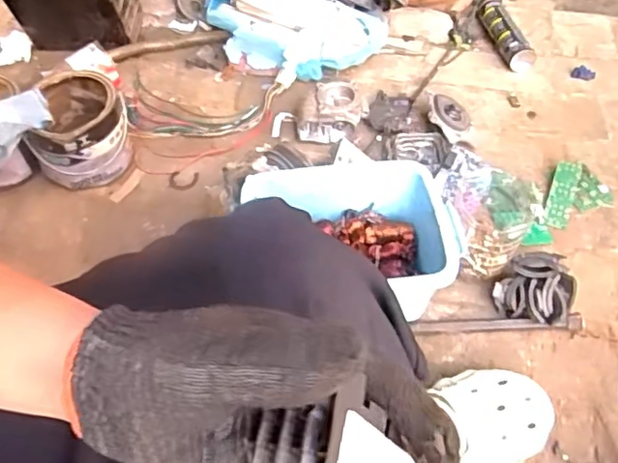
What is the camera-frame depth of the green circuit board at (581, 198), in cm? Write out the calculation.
Edge pixels: (544, 199), (612, 199)
True size across the view ≈ 10.8 cm
Size in pixels = 612 - 544 = 68 px
Focal length ≈ 570 px
Depth = focal length × true size / size in pixels = 570 × 10.8 / 68 = 90.5 cm
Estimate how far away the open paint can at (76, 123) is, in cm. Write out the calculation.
Edge pixels: (76, 70), (76, 189)
True size across the view ≈ 20.5 cm
Size in pixels = 189 - 70 = 119 px
Depth = focal length × true size / size in pixels = 570 × 20.5 / 119 = 98.2 cm
